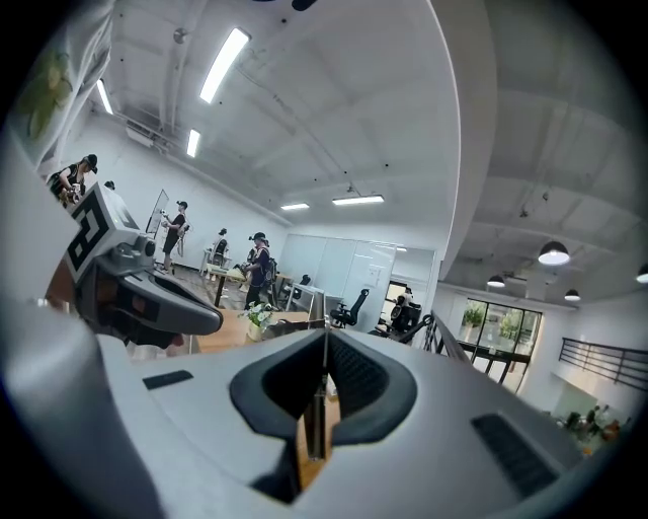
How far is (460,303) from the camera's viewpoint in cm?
422.5

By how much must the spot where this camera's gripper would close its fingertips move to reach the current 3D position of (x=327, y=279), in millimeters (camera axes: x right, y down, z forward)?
(-47, 642, 4120)

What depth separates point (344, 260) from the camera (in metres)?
4.19

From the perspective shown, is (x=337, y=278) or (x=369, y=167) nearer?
(x=369, y=167)

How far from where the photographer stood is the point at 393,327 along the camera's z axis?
11.942 ft

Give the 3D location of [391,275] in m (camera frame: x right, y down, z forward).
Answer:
(1.495, 0.496, 3.478)

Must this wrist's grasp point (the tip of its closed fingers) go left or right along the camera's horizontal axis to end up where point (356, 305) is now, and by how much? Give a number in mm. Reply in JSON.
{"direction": "right", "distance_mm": 599}

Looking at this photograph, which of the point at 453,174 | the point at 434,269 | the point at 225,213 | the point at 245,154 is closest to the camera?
the point at 453,174

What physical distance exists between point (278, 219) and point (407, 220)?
440.4 cm

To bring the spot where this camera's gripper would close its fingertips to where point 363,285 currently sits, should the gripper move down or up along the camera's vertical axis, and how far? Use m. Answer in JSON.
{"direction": "down", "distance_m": 0.715}

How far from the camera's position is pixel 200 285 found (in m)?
2.96

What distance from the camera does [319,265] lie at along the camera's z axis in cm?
455.3

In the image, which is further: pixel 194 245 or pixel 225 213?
pixel 225 213

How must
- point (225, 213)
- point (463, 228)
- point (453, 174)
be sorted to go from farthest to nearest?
1. point (225, 213)
2. point (453, 174)
3. point (463, 228)

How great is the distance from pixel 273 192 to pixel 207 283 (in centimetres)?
377.5

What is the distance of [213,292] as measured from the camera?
2892 mm

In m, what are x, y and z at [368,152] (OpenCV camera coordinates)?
(0.760, -2.014, 2.600)

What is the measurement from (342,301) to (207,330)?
383.9cm

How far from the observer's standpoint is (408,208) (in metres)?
3.63

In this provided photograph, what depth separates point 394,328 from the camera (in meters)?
3.68

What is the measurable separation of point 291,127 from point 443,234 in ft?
13.25

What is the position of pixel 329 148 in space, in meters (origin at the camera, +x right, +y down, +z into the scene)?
(0.001, -2.226, 2.784)

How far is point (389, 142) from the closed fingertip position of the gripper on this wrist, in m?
3.13

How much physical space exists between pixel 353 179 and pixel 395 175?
1.02 meters

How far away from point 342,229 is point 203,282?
4209mm

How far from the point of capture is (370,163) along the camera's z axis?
112.60 inches

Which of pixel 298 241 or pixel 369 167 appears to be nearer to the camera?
pixel 369 167
